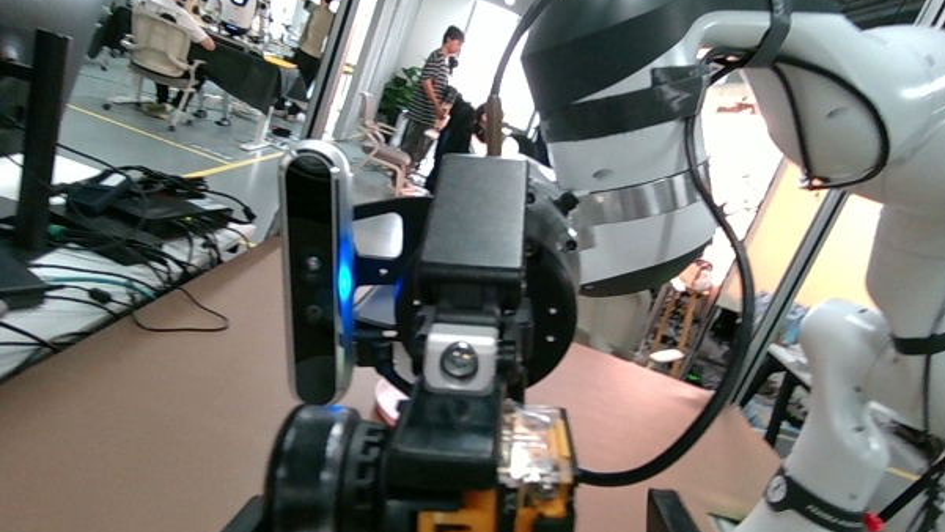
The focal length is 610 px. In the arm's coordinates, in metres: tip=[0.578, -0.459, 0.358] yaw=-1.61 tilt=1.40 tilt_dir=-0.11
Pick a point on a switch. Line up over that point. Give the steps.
Switch: pixel (472, 518)
Going straight down, the gripper lands at: (469, 503)
Offset right in the picture: about -0.006 m
Offset up in the picture: about -0.037 m
Picture right, in the arm's axes = (cos(yaw), sin(yaw)) = (cos(-1.61), sin(-1.61)) = (-0.039, -0.999)
Picture up, in the arm's axes = (-sin(yaw), cos(yaw)) = (0.999, -0.039)
Move = offset right * picture right + offset up * picture up = -0.006 * (-0.039, -0.999) + (-0.037) * (0.999, -0.039) = (-0.037, 0.007) m
Target = tip + move = (0.578, -0.459) + (-0.037, 0.007) = (0.541, -0.452) m
Distance to move = sqrt((-0.037)^2 + 0.007^2) = 0.038 m
Lined up already (within 0.02 m)? 0.038 >= 0.02, so no
